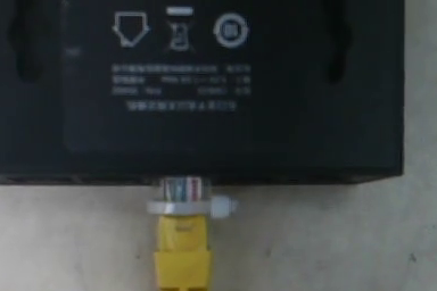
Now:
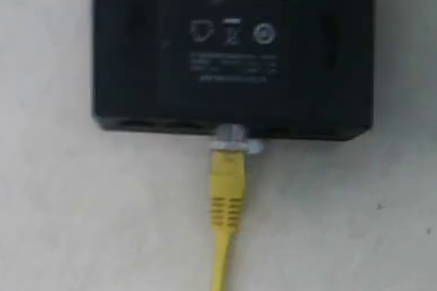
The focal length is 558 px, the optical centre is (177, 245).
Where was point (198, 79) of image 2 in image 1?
[127, 108]
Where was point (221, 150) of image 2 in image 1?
[170, 215]
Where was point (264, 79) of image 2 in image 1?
[233, 103]
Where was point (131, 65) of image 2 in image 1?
[15, 91]
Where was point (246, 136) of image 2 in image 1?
[208, 190]
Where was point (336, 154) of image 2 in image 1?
[345, 199]
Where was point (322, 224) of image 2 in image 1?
out of view
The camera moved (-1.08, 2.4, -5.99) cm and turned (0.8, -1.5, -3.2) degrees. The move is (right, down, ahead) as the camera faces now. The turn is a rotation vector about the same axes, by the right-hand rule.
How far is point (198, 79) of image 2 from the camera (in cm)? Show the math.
Match in image 1: (127, 108)
Lens distortion: small
Without the rotation = (127, 108) rotated by (-0.8, 1.5, 3.2) degrees = (149, 114)
Parallax in x = 149 - 198 = -49 px
Pixels from centre = 149 - 177 = -28 px
Depth = (focal length × move right - pixels from centre × move ahead) / parallax = (558 × (-1.08) - (-28) × (-5.99)) / (-49) = (-602.64 - 167.72) / (-49) = -770.36 / (-49) = 15.7 cm
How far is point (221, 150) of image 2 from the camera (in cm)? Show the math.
Match in image 1: (170, 215)
Lens distortion: small
Without the rotation = (170, 215) rotated by (-0.8, 1.5, 3.2) degrees = (186, 223)
Parallax in y = 223 - 150 = 73 px
Pixels from centre = 223 - 245 = -22 px
Depth = (focal length × move down - pixels from centre × move ahead) / parallax = (558 × 2.4 - (-22) × (-5.99)) / 73 = (1339.2 - 131.78) / 73 = 1207.42 / 73 = 16.5 cm
